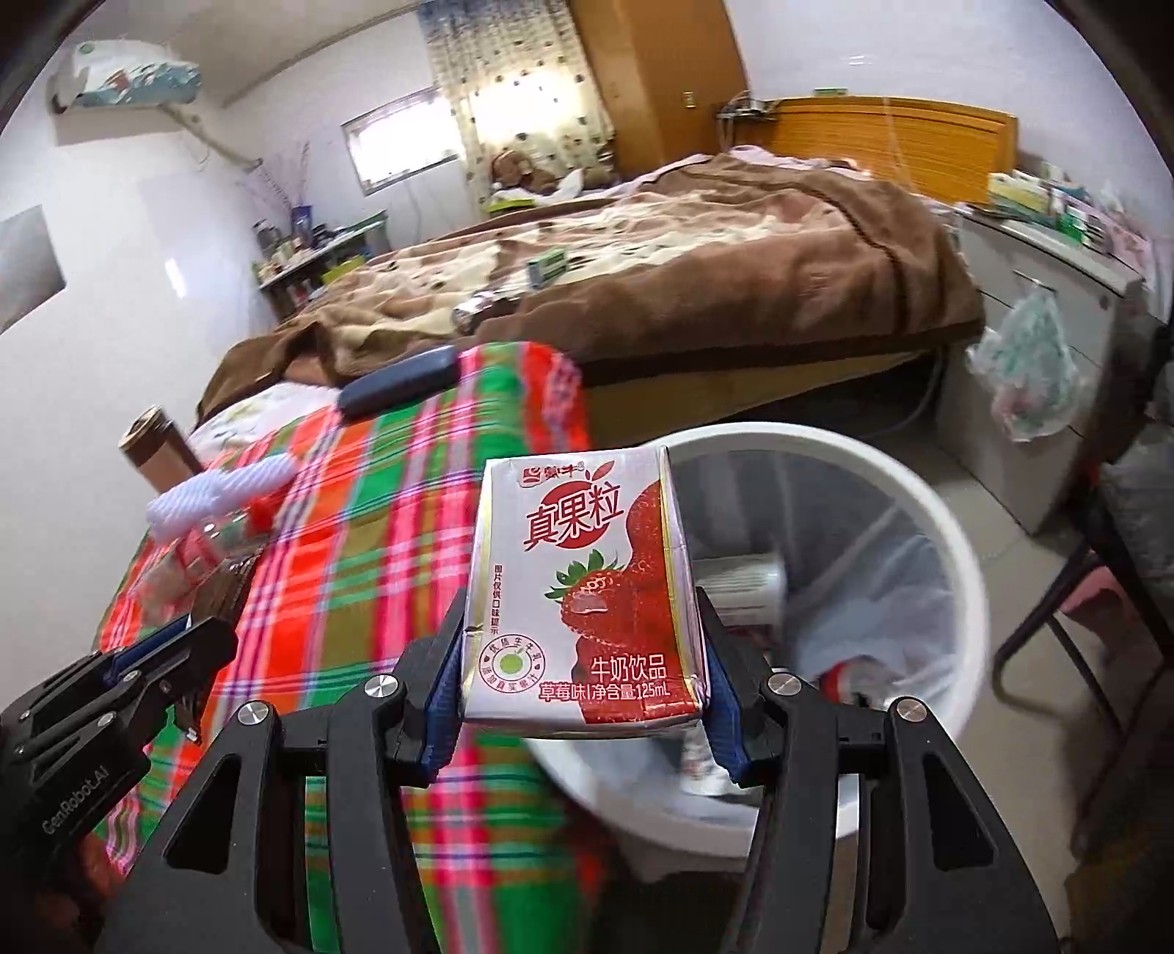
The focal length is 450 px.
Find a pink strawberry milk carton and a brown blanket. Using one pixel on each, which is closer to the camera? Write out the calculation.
Pink strawberry milk carton: at (580, 614), depth: about 9.4 cm
Brown blanket: at (731, 263), depth: about 62.1 cm
Compare the depths: 9.4 < 62.1
Answer: pink strawberry milk carton
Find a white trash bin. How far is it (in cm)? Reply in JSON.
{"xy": [882, 568], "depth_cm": 22.5}
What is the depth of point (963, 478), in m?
0.717
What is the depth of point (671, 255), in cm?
77.6
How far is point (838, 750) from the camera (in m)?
0.055
